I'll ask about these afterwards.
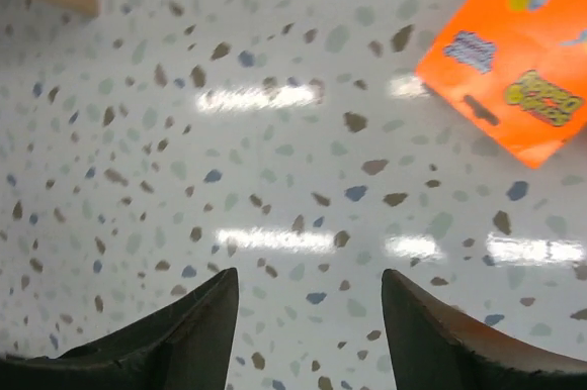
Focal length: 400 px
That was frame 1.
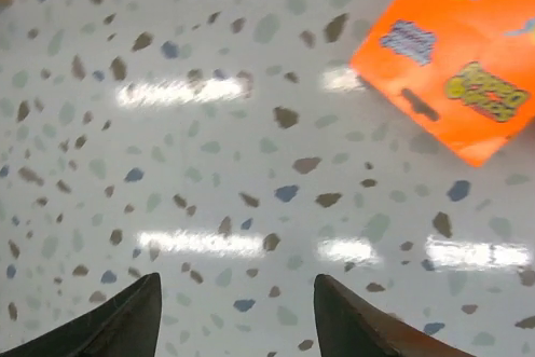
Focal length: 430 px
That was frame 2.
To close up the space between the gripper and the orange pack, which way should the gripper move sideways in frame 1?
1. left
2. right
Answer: 2
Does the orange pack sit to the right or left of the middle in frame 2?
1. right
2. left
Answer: 1
